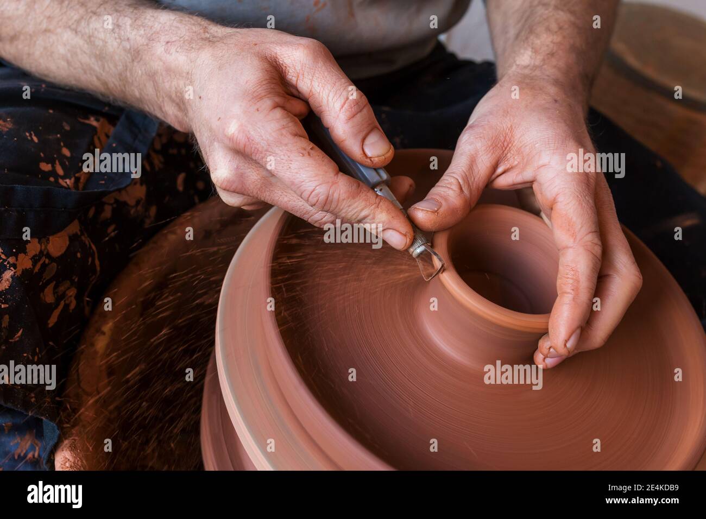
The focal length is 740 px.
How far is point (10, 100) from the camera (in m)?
0.51
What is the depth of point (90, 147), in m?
0.52
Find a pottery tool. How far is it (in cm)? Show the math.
Location: (380, 188)
Edges: (308, 114), (441, 270)
Size in pixels = √((441 - 308)² + (270 - 114)²) = 205 px
Real size ≈ 12.0 cm
Distance = focal length × real size / size in pixels = 740 × 12.0 / 205 = 43.3 cm
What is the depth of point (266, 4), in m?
0.54
